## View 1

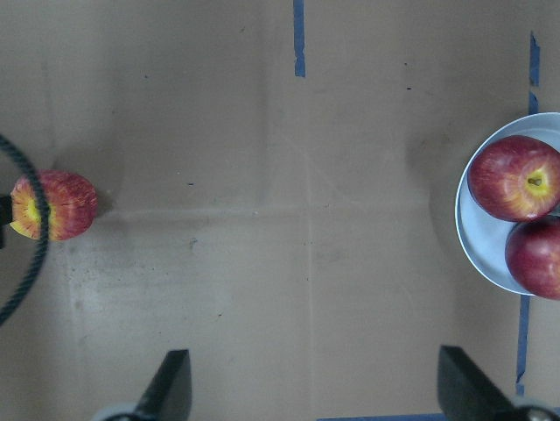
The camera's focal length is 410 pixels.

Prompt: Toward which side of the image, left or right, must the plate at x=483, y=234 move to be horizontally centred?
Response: left

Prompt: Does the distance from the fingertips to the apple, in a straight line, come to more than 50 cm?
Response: No

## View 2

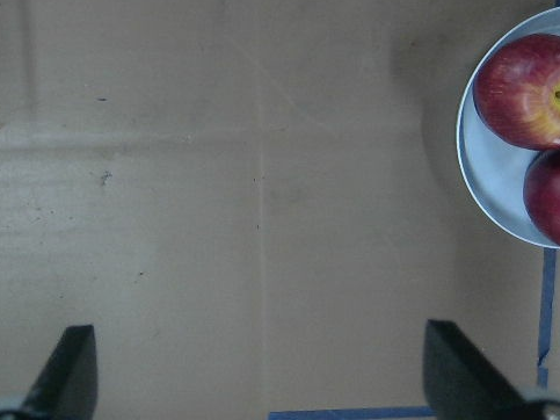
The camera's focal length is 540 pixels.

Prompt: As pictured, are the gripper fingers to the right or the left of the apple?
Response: left

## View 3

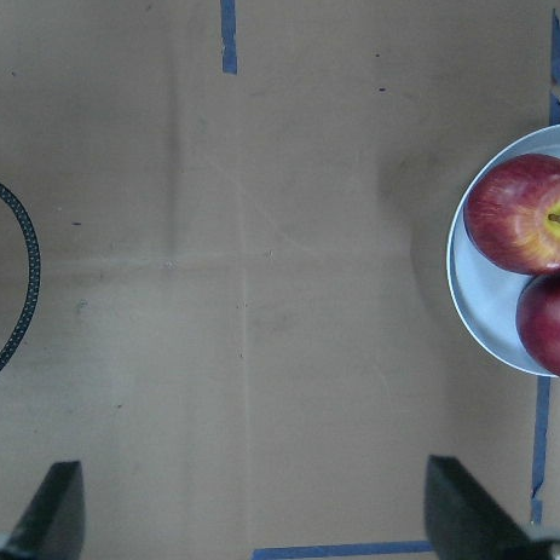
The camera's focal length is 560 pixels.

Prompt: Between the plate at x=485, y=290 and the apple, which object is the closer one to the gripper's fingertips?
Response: apple

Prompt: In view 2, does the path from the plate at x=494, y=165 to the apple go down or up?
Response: up

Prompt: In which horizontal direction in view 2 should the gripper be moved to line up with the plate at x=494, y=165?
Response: right

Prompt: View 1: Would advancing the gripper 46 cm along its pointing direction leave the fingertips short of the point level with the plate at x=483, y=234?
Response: No

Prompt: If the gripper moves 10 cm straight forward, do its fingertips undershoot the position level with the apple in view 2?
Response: Yes

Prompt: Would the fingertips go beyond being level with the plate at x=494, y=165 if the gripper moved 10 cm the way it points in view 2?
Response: No

